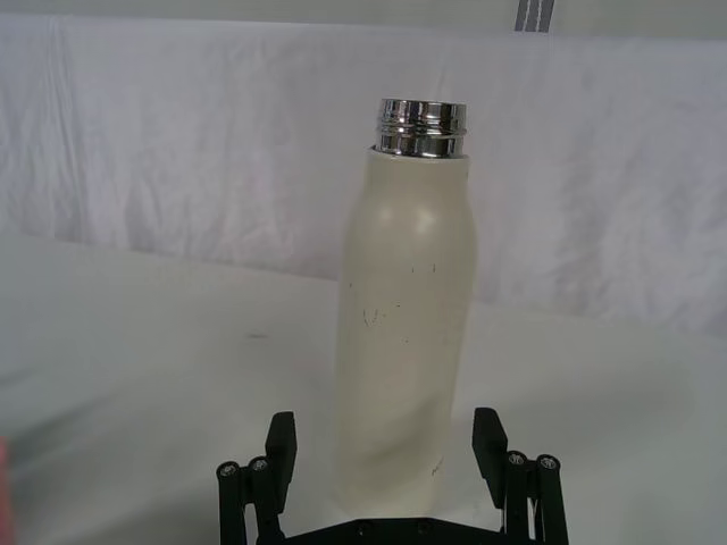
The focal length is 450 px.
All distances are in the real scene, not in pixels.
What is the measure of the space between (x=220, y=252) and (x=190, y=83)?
0.786 ft

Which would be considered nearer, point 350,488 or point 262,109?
point 350,488

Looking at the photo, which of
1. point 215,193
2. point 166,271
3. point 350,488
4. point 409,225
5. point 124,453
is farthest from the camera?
point 215,193

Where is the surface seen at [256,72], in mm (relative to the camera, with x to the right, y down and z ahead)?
(-144, -269, 576)

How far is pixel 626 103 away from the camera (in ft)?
1.663

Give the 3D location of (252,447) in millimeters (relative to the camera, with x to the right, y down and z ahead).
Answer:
(-80, 117, 310)

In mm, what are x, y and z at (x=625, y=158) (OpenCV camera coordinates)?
(306, -144, 526)

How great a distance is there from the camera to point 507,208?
57.1 cm

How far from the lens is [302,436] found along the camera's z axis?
324 mm

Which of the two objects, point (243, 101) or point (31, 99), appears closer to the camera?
point (243, 101)

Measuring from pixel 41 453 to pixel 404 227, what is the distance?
28.8 centimetres

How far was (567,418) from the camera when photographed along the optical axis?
0.360 m

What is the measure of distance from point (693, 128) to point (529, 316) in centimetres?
28.0

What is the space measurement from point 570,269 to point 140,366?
1.683 ft

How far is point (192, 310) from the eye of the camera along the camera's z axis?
1.621ft

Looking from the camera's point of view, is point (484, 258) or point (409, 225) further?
point (484, 258)

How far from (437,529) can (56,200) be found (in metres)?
0.804

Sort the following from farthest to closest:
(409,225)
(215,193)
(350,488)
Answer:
(215,193)
(350,488)
(409,225)

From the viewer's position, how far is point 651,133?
0.513 meters

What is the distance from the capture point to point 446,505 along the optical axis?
273mm

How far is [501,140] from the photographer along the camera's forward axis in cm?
54.4

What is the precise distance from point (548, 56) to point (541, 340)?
32.2 cm

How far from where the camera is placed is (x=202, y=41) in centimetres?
57.8
